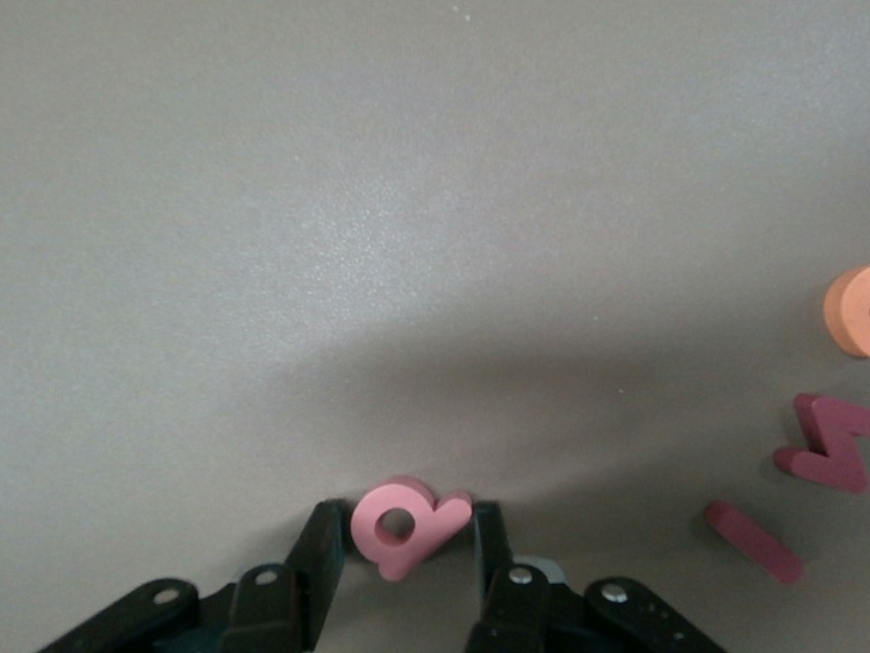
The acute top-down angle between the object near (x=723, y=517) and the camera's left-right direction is 39 degrees.
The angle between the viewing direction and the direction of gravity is 2 degrees.
